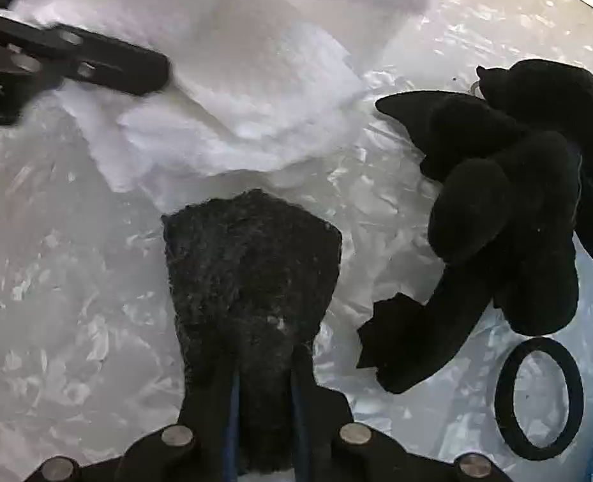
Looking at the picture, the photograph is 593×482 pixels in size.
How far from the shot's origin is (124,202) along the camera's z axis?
0.125m

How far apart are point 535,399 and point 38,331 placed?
0.168 meters

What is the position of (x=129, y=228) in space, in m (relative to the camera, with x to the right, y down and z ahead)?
(-0.055, -0.004, 0.121)

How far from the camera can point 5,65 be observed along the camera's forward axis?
0.061 m

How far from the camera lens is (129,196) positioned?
12.6cm

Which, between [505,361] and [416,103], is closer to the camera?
[505,361]

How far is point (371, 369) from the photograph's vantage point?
0.357 feet

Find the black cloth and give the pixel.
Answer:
(251, 272)

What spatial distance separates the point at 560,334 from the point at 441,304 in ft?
0.194

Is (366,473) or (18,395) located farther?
(18,395)

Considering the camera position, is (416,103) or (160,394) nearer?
(160,394)

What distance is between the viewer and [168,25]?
3.60 inches

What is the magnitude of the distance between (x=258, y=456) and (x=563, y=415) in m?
0.106

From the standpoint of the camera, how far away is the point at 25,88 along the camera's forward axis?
0.070m

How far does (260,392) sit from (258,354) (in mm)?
10

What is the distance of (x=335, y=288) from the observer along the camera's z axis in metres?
0.118

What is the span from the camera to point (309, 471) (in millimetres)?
66

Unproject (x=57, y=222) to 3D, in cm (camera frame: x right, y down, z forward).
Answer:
(-8.5, -0.8, 12.1)
